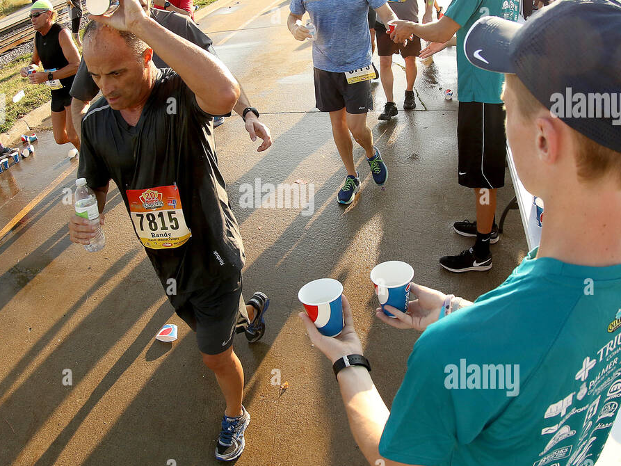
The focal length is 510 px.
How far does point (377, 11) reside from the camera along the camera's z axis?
219 inches

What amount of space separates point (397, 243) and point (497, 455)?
12.8 feet

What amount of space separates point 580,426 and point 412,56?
23.4ft

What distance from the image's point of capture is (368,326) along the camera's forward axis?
4.19m

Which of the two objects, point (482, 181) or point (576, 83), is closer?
point (576, 83)

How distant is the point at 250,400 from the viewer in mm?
3669

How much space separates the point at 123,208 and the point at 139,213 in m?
3.77

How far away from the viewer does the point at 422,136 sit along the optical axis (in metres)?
7.17

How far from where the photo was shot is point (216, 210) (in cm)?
286

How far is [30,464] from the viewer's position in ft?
11.1

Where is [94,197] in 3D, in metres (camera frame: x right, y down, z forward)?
(-1.22, -0.20, 2.81)

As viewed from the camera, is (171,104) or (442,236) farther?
(442,236)

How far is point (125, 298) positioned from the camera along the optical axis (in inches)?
189

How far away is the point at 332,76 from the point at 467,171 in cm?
191

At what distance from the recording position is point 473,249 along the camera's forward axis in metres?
4.66

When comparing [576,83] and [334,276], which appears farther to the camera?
[334,276]

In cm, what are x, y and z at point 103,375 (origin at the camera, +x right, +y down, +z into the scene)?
(-167, 115, 401)

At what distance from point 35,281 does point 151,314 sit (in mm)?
1593

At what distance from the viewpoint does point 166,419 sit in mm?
3600

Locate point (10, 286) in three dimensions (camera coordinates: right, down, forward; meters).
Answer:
(-3.15, 0.57, 5.16)

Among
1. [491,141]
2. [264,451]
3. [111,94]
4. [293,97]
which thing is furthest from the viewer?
[293,97]

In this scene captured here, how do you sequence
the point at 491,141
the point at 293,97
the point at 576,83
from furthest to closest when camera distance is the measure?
the point at 293,97 > the point at 491,141 > the point at 576,83

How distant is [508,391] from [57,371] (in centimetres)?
397
